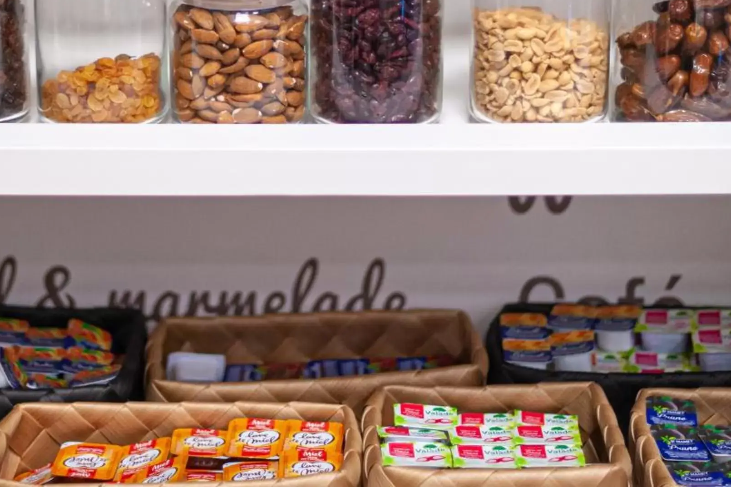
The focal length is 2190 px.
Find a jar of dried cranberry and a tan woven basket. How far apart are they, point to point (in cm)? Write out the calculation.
Jar of dried cranberry: pixel (378, 24), depth ≈ 141.8 cm
Tan woven basket: pixel (311, 348), depth ≈ 167.1 cm
Offset in the image plane ≈ 24.9 cm
Depth offset = 167.1 - 141.8 = 25.3 cm
Straight-line distance = √(offset in the image plane² + depth offset²) = √(24.9² + 25.3²) = 35.5 cm
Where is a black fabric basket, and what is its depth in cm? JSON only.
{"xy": [648, 381], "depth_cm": 158.2}
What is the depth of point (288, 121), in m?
1.44
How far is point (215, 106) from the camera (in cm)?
143.2
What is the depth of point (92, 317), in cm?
166.7
